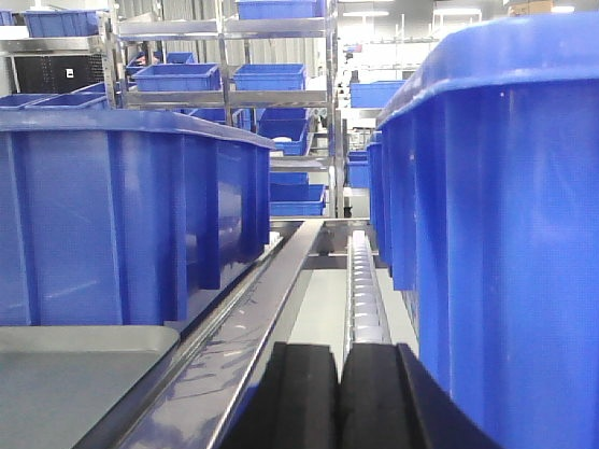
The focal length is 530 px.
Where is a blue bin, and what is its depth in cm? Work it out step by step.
Pixel: (118, 239)
Edge pixels: (136, 111), (136, 323)
Span in the image = 323 - 111 = 212 px
Physical span ≈ 14.7 cm
Distance from the camera = focal length * physical span / span in the image = 530 * 14.7 / 212 = 36.8 cm
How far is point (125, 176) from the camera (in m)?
0.36
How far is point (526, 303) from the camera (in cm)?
17.5
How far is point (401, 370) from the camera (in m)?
0.10
